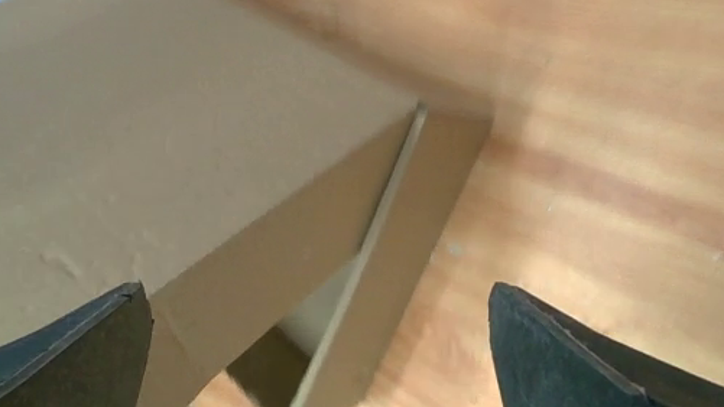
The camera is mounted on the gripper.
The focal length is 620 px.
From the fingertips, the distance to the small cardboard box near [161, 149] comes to 12 cm.
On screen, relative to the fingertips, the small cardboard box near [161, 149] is higher.
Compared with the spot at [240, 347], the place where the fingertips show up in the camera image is higher.
